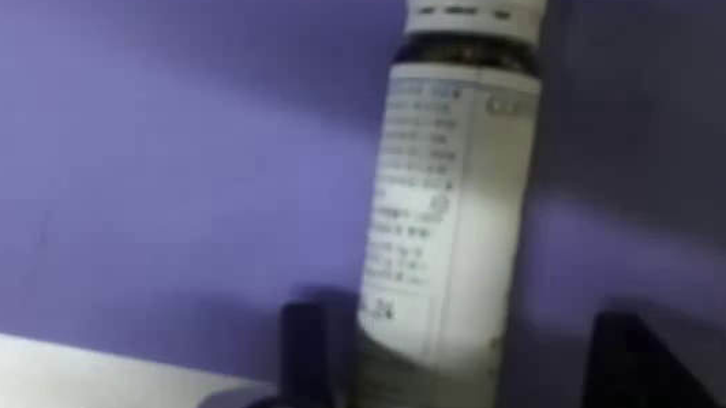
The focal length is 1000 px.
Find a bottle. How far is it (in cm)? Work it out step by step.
Location: (448, 213)
Edge pixels: (374, 182), (524, 202)
Apparent size = sqrt((524 - 374)^2 + (202 - 182)^2) = 151 px
True size: about 2.5 cm
Depth = focal length * true size / apparent size = 1000 * 2.5 / 151 = 16.6 cm
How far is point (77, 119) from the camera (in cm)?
17.4
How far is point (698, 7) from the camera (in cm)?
17.8
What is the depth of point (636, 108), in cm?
18.0
